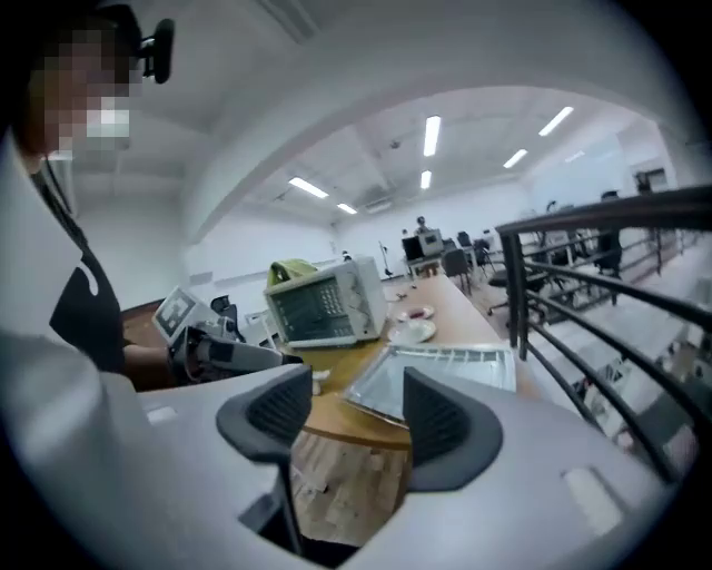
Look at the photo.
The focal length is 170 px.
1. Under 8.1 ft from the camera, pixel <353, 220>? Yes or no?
No
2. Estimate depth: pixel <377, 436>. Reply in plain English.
It's about 0.7 ft away.
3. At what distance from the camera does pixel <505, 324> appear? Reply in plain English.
5.0 ft from the camera.
